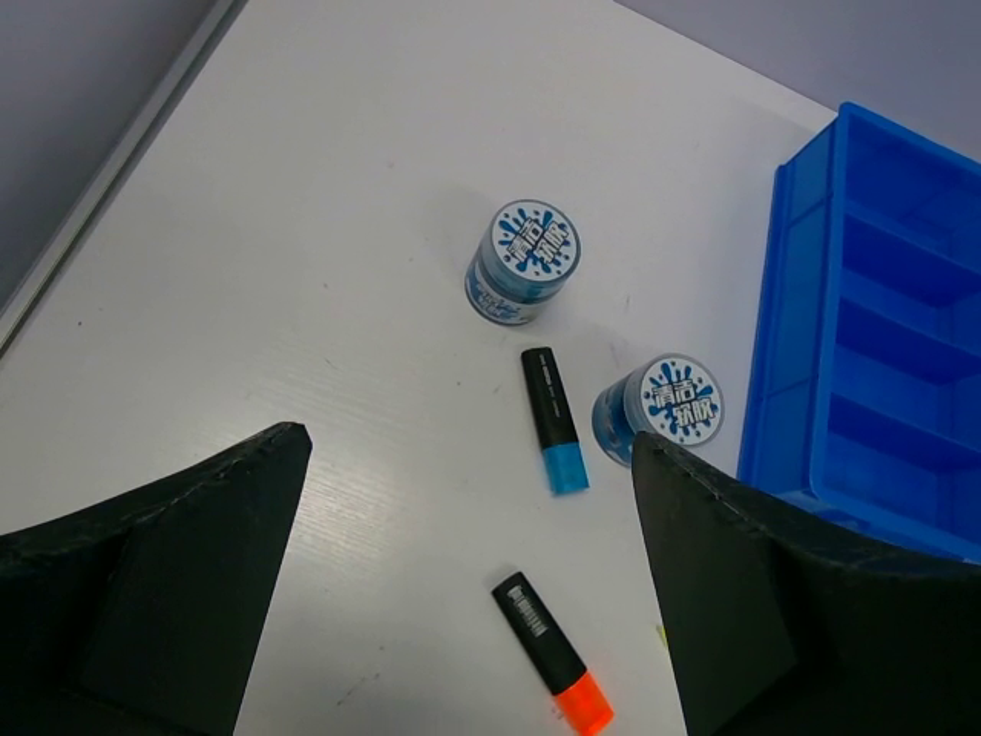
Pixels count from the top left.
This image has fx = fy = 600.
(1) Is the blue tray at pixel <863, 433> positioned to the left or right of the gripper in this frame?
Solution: right
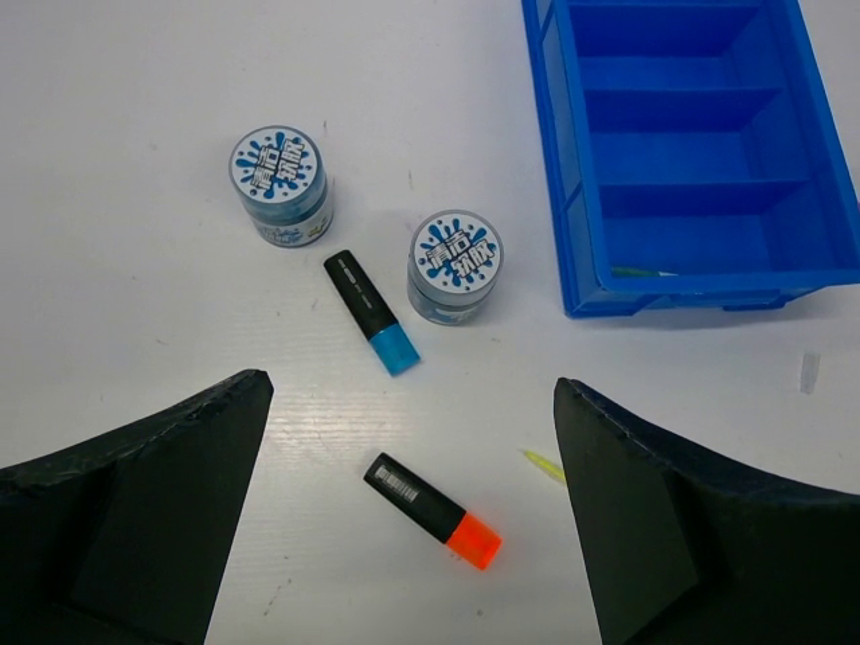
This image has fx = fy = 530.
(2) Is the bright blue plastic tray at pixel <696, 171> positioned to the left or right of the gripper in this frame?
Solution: right
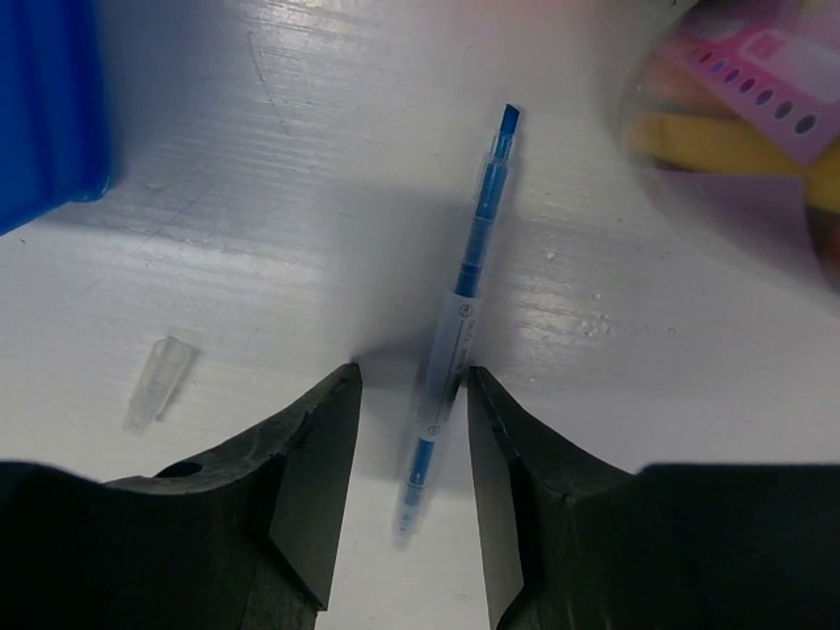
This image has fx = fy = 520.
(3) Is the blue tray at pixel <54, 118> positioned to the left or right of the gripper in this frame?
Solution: left
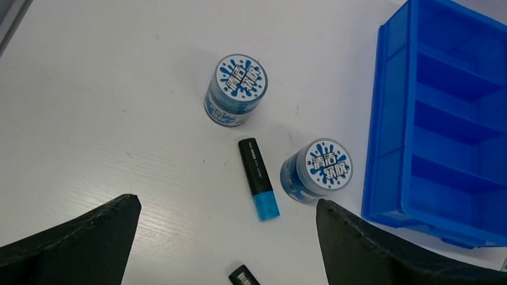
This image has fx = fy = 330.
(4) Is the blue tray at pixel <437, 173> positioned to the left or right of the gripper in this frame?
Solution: right
